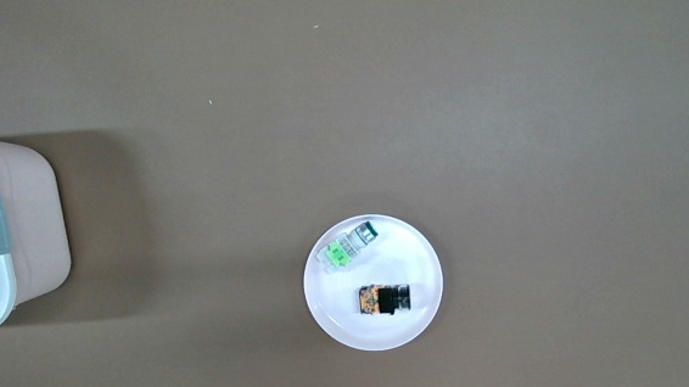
Before the grasp: does the pink plate fit within a 20 in grip aperture? True or false? -> True
